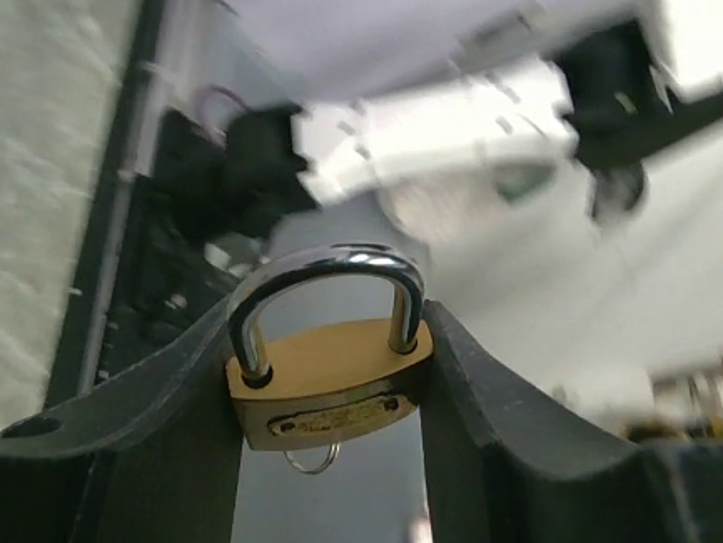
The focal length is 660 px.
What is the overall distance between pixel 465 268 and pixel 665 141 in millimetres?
991

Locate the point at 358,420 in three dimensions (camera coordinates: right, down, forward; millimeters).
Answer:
(-1, 27, 122)

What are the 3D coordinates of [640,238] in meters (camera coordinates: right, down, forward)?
(0.572, -0.069, 1.328)

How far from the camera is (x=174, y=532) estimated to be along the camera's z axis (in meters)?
0.08

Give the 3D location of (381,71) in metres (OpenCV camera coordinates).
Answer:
(0.026, -0.258, 0.828)

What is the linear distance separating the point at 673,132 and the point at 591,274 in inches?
42.90

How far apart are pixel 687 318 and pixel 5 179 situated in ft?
5.41

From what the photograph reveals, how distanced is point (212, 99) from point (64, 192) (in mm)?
229

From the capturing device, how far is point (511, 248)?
4.432ft

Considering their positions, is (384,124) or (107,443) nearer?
(107,443)

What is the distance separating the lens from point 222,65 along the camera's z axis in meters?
0.69

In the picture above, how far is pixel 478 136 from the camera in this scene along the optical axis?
45.0cm

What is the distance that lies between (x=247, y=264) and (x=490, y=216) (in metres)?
0.50

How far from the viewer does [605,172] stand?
0.47m

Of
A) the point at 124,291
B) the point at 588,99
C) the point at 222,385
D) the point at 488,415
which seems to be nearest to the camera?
the point at 488,415

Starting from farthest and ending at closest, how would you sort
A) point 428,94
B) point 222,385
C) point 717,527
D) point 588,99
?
1. point 428,94
2. point 588,99
3. point 222,385
4. point 717,527

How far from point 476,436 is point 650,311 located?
1713 mm

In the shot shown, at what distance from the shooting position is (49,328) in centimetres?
44.2

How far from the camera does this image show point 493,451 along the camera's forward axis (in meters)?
0.07

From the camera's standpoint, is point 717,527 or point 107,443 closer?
point 717,527

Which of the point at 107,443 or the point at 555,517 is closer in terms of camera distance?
the point at 555,517

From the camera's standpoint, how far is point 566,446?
7.1 cm

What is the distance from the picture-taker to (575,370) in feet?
6.49
